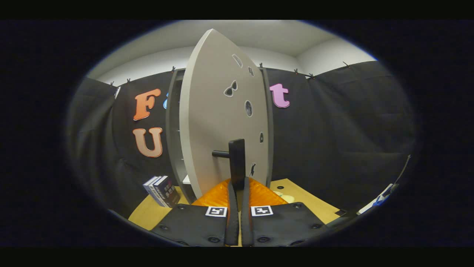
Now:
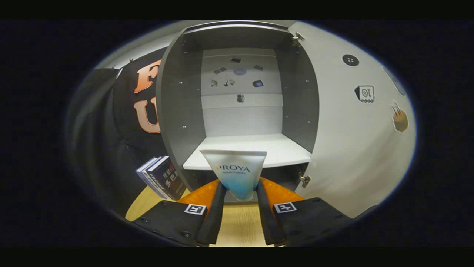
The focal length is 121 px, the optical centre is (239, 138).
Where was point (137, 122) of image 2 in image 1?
[136, 146]
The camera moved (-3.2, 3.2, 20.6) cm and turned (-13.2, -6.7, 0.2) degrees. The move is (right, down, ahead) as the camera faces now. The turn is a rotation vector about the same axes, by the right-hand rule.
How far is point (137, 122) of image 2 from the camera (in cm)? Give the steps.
Match in image 1: (136, 146)
Lens distortion: too large to triangulate
Depth: about 69.9 cm
